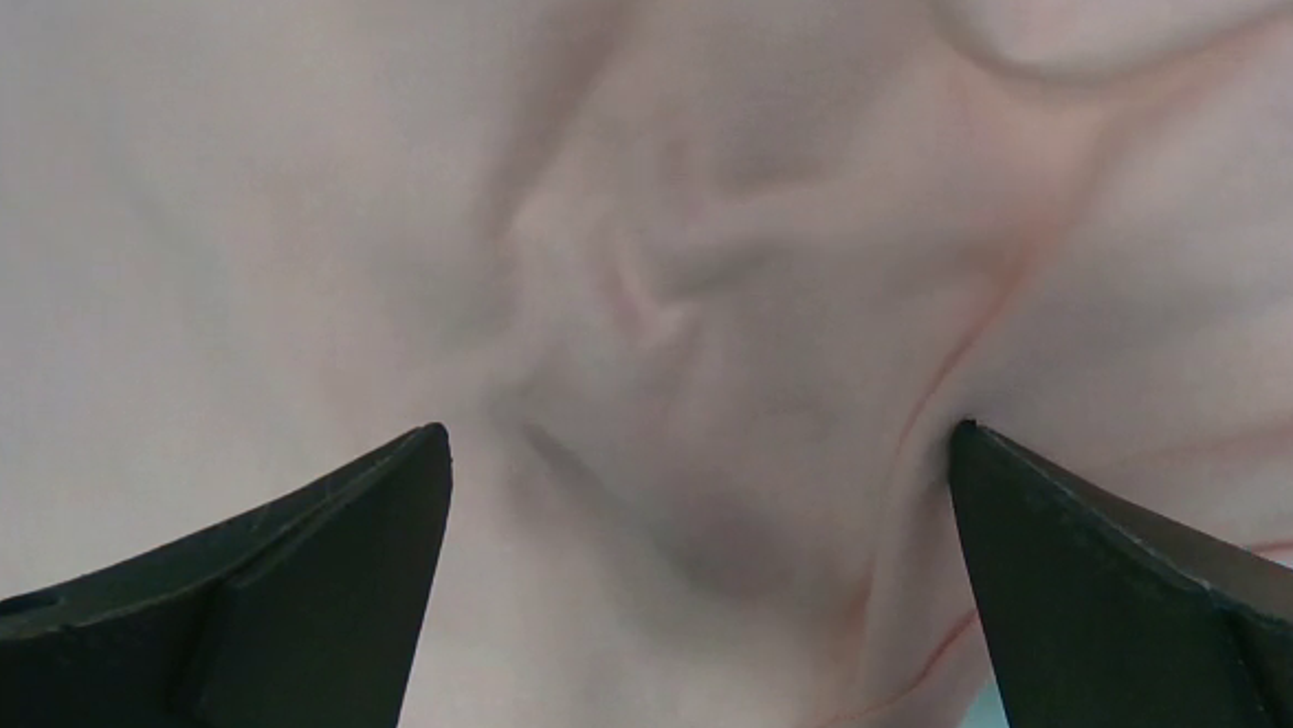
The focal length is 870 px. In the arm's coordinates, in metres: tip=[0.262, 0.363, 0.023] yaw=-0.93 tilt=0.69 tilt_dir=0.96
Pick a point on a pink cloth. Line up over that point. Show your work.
Pink cloth: at (691, 155)
Where the gripper would land: (711, 432)
Error right in the image ≈ -0.003 m
Error up in the image ≈ 0.050 m
Image right, in the arm's axes = (cos(yaw), sin(yaw)) = (cos(-0.93), sin(-0.93)) = (0.598, -0.802)
Image up, in the arm's axes = (-sin(yaw), cos(yaw)) = (0.802, 0.598)
Move = error right · image right + error up · image up = -0.003 · (0.598, -0.802) + 0.050 · (0.802, 0.598) = (0.038, 0.032) m
Target = tip + move = (0.262, 0.363) + (0.038, 0.032) = (0.300, 0.395) m
Length of the move = √(0.038² + 0.032²) = 0.050 m
Lined up already (within 0.02 m)? 0.050 ≥ 0.02, so no
